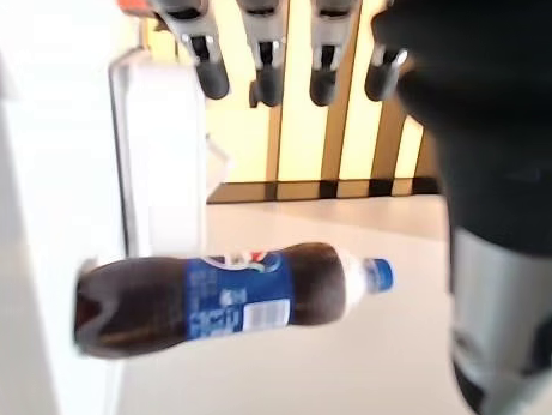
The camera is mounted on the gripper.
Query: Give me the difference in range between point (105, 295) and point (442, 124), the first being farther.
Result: The camera's distance to point (105, 295) is greater than its distance to point (442, 124) by 189 mm.
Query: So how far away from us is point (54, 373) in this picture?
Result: The scene depth at point (54, 373) is 215 mm.
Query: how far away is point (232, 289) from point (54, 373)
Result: The 3D distance between point (54, 373) and point (232, 289) comes to 106 mm.
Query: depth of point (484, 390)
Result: The camera's distance to point (484, 390) comes out to 73 mm.
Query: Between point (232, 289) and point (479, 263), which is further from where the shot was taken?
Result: Between point (232, 289) and point (479, 263), the one that lies farther from the camera is point (232, 289).
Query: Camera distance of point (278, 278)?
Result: Measured from the camera, point (278, 278) is 268 mm away.
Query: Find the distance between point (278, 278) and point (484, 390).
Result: Point (278, 278) and point (484, 390) sit about 200 mm from each other.
